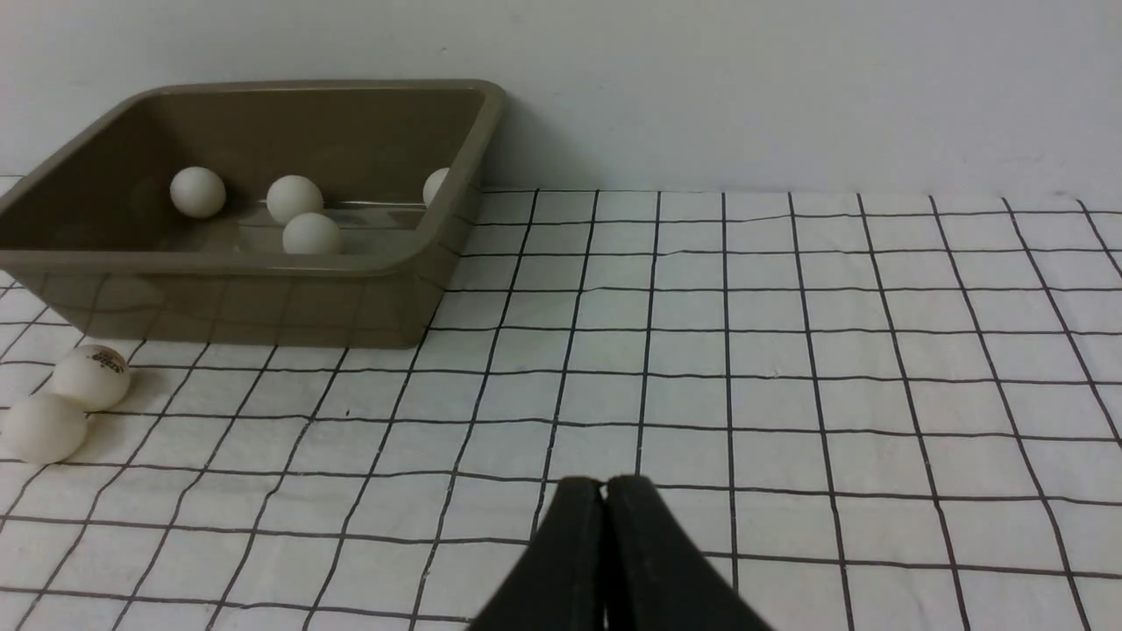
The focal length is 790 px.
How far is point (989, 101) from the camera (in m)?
0.527
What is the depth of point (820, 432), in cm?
42.1
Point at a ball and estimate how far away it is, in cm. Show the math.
Location: (196, 185)
Opposite edges: (198, 166), (198, 218)
Size in pixels = 218 - 166 = 52 px
True size: about 4.0 cm
Depth = focal length * true size / size in pixels = 790 * 4.0 / 52 = 60.8 cm
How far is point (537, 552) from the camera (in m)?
0.092
